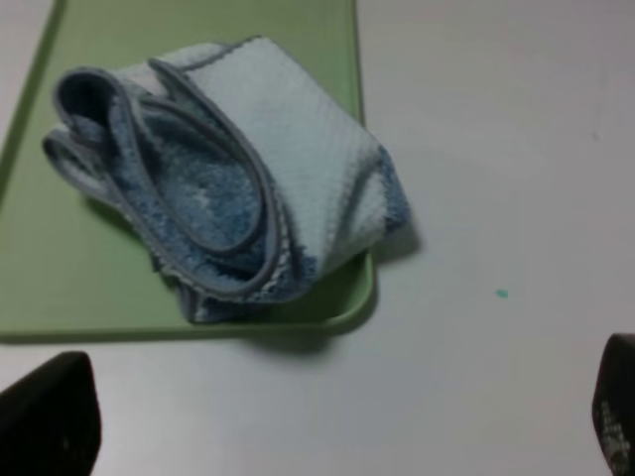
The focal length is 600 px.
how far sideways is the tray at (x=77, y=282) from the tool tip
left: 16.2 centimetres
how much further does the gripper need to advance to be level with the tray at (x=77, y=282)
25.3 centimetres
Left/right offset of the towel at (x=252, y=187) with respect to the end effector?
left: 4.3 centimetres
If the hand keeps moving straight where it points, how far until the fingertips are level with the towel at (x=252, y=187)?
22.9 centimetres
